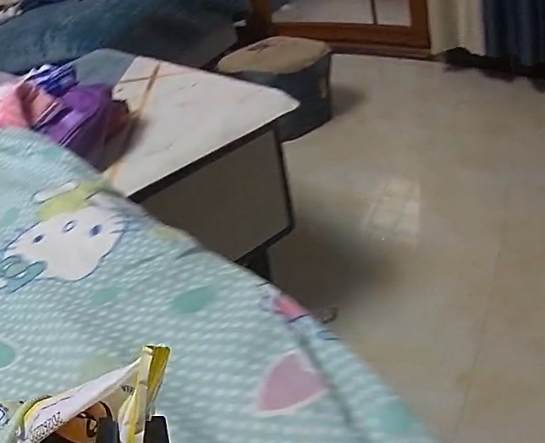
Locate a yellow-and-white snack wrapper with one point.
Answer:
(50,423)
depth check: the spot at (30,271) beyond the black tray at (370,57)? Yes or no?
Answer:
I can't see the black tray here.
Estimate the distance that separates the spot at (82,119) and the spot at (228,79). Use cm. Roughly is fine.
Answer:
Roughly 29 centimeters.
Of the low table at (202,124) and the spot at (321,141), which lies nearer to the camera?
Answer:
That's the low table at (202,124).
